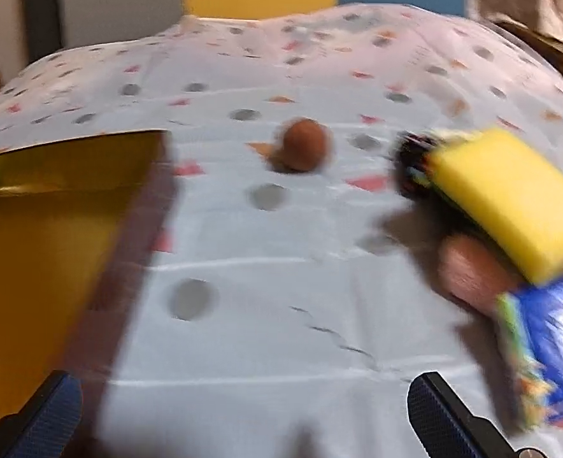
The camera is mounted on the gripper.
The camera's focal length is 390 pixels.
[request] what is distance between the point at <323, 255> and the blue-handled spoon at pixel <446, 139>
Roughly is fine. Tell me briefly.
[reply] This image doesn't seem to have a blue-handled spoon in it.
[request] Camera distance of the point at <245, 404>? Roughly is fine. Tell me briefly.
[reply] 186 mm or so.
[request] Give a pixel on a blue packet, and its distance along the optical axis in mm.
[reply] <560, 355>, 158 mm
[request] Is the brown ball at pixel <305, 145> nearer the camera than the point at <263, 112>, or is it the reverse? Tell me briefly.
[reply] Closer: the brown ball at pixel <305, 145>
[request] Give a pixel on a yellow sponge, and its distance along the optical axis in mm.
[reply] <515, 202>, 197 mm
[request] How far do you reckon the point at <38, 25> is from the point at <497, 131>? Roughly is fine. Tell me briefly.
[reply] Around 1291 mm.
